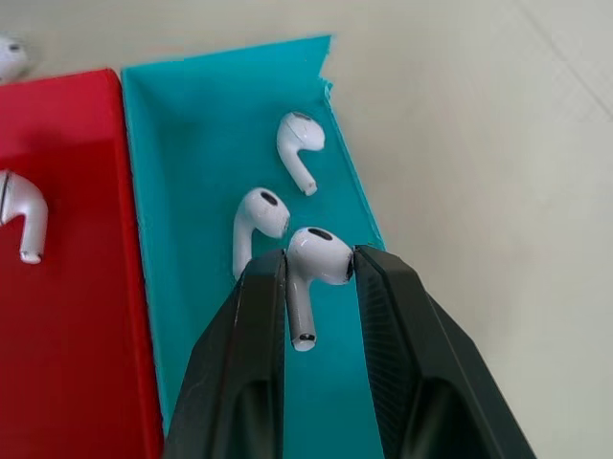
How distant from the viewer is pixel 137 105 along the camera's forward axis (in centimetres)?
15.9

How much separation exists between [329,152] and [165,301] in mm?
104

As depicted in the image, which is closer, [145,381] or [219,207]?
[145,381]

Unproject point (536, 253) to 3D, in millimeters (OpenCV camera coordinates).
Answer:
(112, 12, 177)

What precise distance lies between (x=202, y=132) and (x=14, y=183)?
8.4 cm

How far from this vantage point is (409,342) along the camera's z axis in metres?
0.06

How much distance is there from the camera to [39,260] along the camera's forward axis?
0.16m

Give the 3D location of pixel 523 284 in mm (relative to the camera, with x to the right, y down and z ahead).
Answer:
(102, 26, 170)

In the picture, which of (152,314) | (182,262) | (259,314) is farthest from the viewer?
(182,262)

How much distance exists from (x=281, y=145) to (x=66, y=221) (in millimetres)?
102

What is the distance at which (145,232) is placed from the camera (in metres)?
0.13

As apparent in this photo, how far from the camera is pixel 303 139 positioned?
0.17m

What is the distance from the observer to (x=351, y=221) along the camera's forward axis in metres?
0.17

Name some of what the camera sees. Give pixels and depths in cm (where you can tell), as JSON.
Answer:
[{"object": "smooth earbud", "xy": [312, 264], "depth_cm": 9.6}, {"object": "teal tray", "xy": [191, 190]}]

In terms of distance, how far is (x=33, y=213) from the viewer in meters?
0.16

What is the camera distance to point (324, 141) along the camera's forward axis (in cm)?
17.6

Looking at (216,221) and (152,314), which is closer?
(152,314)

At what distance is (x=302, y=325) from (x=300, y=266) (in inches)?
0.59
